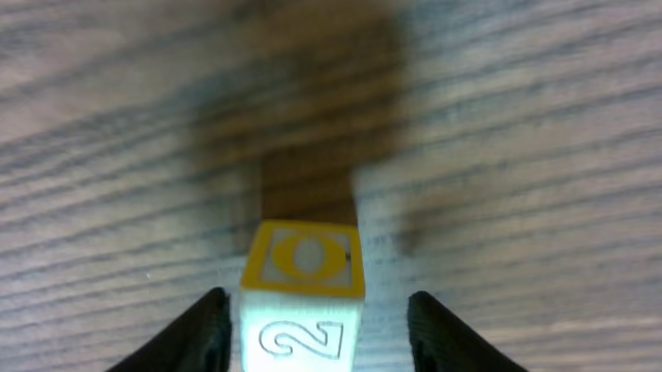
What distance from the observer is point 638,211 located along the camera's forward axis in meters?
0.10

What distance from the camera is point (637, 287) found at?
115 millimetres

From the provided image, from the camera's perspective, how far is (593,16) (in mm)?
80

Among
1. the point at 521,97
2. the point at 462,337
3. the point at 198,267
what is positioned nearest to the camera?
the point at 462,337

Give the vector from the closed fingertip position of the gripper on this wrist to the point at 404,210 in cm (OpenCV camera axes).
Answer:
(2.3, -2.7, 0.7)

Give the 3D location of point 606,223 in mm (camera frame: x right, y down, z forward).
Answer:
(87, 12, 104)

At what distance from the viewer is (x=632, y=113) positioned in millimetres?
89

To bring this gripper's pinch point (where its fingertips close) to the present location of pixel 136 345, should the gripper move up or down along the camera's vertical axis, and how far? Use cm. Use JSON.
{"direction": "down", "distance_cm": 2.6}

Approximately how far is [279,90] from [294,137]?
0.043 ft

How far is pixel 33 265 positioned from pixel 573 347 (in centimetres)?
19.6

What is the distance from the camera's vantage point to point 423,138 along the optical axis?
0.09 m

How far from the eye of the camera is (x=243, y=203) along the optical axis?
3.95 inches

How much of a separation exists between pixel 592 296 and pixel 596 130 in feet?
0.20

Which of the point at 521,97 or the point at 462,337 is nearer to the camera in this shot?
the point at 462,337

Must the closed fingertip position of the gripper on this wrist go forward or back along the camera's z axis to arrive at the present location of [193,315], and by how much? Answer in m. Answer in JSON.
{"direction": "back", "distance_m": 0.020}

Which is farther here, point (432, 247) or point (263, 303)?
point (432, 247)

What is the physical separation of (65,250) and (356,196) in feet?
0.31

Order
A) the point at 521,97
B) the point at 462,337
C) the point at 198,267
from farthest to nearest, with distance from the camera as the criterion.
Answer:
the point at 198,267 → the point at 521,97 → the point at 462,337

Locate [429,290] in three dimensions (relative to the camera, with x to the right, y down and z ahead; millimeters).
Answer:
(35, 37, 115)

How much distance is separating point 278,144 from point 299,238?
0.088 ft

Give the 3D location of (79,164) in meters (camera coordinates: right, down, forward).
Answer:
(-0.071, -0.006, 0.095)

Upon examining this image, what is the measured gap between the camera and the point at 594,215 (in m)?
0.10

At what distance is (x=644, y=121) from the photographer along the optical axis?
0.296 feet

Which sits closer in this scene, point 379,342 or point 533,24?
point 533,24

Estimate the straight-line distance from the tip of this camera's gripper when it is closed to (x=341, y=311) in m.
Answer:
0.02

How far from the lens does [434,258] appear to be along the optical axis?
10.9 centimetres

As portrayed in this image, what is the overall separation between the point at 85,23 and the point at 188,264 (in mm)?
73
